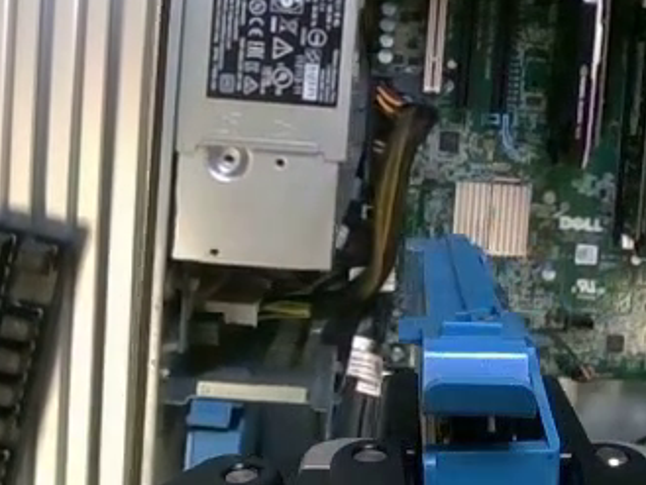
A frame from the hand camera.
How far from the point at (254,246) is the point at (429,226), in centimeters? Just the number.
16.9
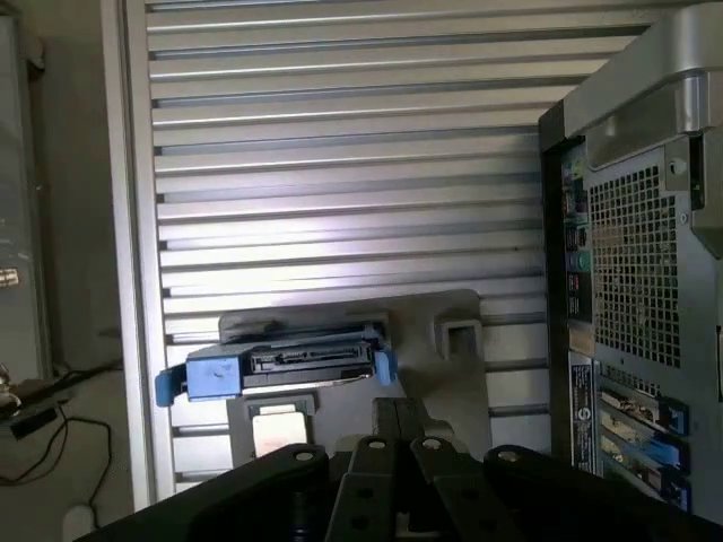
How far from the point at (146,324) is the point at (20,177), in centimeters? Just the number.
98.5
